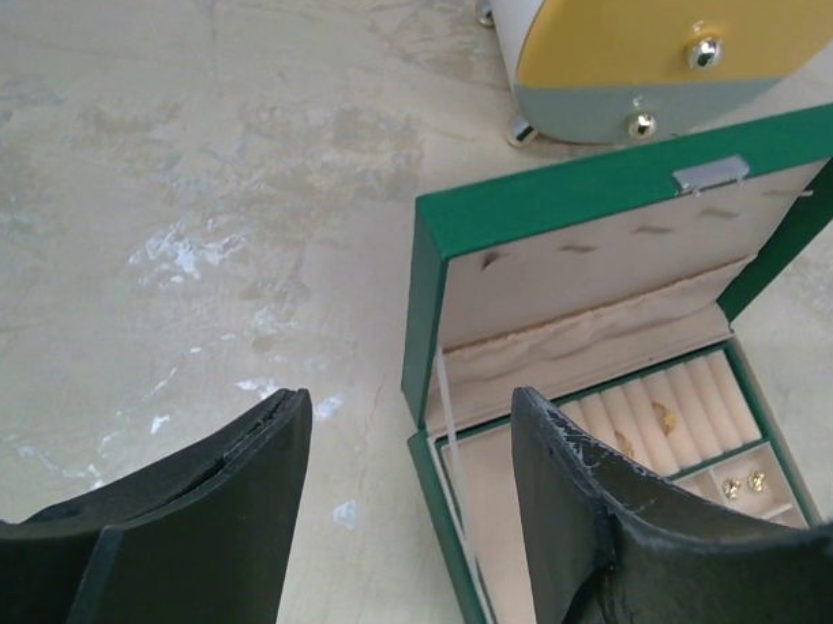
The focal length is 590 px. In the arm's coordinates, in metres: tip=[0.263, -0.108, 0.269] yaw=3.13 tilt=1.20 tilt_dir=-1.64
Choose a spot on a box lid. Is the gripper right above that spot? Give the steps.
Box lid: at (577, 250)
Where the gripper would land: (364, 476)
Gap right in the picture ≈ 0.085 m
Gap up in the picture ≈ 0.089 m
Picture right, in the arm's axes = (cos(yaw), sin(yaw)) = (cos(3.13), sin(3.13)) = (-1.000, 0.012)
Picture up, in the arm's axes = (-sin(yaw), cos(yaw)) = (-0.012, -1.000)
Move = gap right * picture right + gap up * picture up = 0.085 * (-1.000, 0.012) + 0.089 * (-0.012, -1.000) = (-0.086, -0.088) m
Target = tip + move = (0.263, -0.108) + (-0.086, -0.088) = (0.177, -0.196) m
Distance to move = sqrt((-0.086)^2 + (-0.088)^2) = 0.123 m
Lined up (within 0.02 m)? 0.123 >= 0.02, so no
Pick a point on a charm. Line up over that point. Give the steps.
Charm: at (665, 413)
Where the gripper would land: (364, 476)
Gap right in the picture ≈ 0.186 m
Gap up in the picture ≈ 0.037 m
Picture right, in the arm's axes = (cos(yaw), sin(yaw)) = (cos(3.13), sin(3.13)) = (-1.000, 0.012)
Picture up, in the arm's axes = (-sin(yaw), cos(yaw)) = (-0.012, -1.000)
Move = gap right * picture right + gap up * picture up = 0.186 * (-1.000, 0.012) + 0.037 * (-0.012, -1.000) = (-0.186, -0.035) m
Target = tip + move = (0.263, -0.108) + (-0.186, -0.035) = (0.077, -0.143) m
Distance to move = sqrt((-0.186)^2 + (-0.035)^2) = 0.189 m
Lined up before the move (within 0.02 m)? 0.189 >= 0.02, so no
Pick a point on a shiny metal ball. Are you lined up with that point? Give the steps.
Shiny metal ball: at (705, 52)
Where the gripper would land: (364, 476)
Gap right in the picture ≈ 0.191 m
Gap up in the picture ≈ 0.245 m
Picture right, in the arm's axes = (cos(yaw), sin(yaw)) = (cos(3.13), sin(3.13)) = (-1.000, 0.012)
Picture up, in the arm's axes = (-sin(yaw), cos(yaw)) = (-0.012, -1.000)
Move = gap right * picture right + gap up * picture up = 0.191 * (-1.000, 0.012) + 0.245 * (-0.012, -1.000) = (-0.194, -0.243) m
Target = tip + move = (0.263, -0.108) + (-0.194, -0.243) = (0.069, -0.351) m
Distance to move = sqrt((-0.194)^2 + (-0.243)^2) = 0.311 m
Lined up (within 0.02 m)? 0.311 >= 0.02, so no
